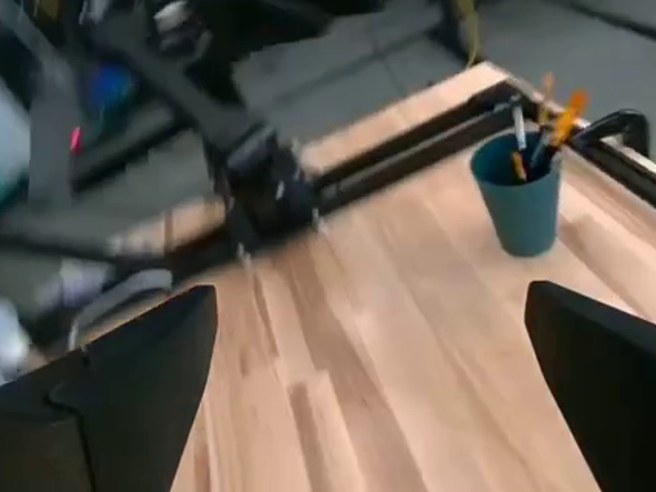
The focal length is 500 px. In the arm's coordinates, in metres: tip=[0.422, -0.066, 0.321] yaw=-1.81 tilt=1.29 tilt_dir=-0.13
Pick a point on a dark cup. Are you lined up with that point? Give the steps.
Dark cup: at (520, 202)
Going straight down, the gripper lands: below the picture
Error right in the picture ≈ 0.080 m
Error up in the picture ≈ 0.283 m
Picture right, in the arm's axes = (cos(yaw), sin(yaw)) = (cos(-1.81), sin(-1.81)) = (-0.237, -0.972)
Picture up, in the arm's axes = (-sin(yaw), cos(yaw)) = (0.972, -0.237)
Move = error right × picture right + error up × picture up = 0.080 × (-0.237, -0.972) + 0.283 × (0.972, -0.237) = (0.256, -0.145) m
Goal = tip + move = (0.422, -0.066) + (0.256, -0.145) = (0.678, -0.211) m
Distance to move = √(0.256² + (-0.145)²) = 0.294 m
Lined up (within 0.02 m)? 0.294 ≥ 0.02, so no
